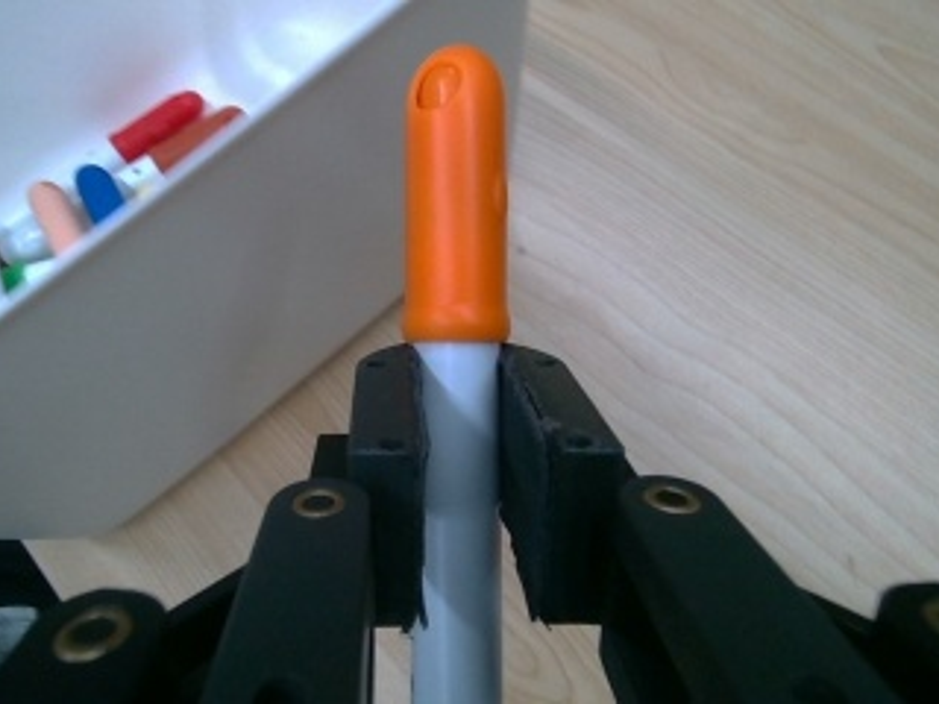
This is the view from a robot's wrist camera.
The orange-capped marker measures 15 millimetres across.
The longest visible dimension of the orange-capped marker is 43 millimetres.
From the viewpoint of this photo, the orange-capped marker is 92 millimetres away.
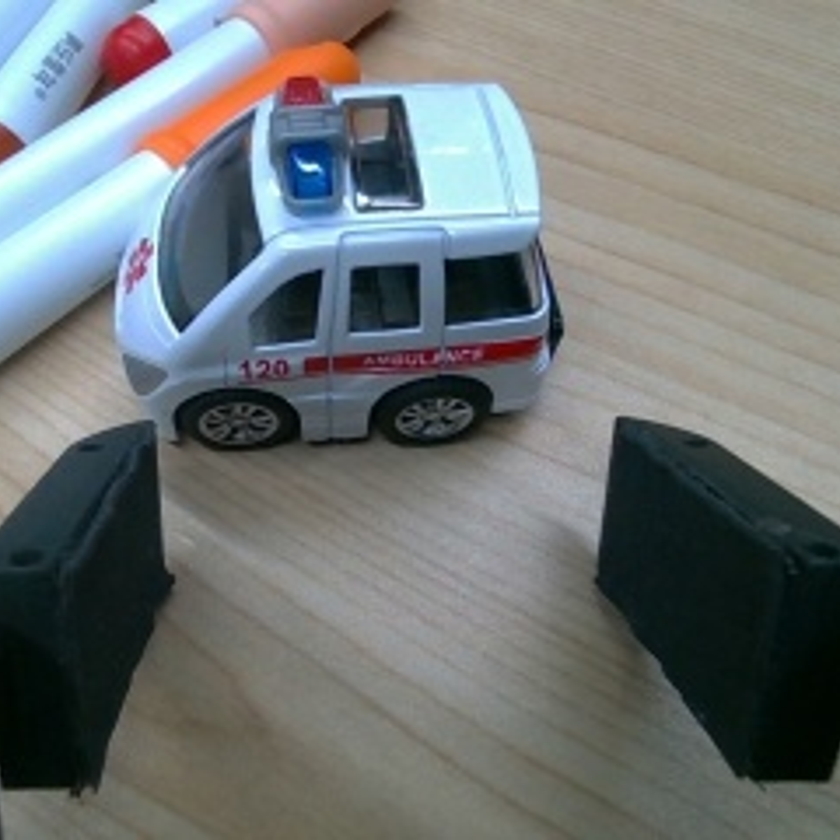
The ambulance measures 58 millimetres across.
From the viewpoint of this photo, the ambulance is 93 millimetres away.
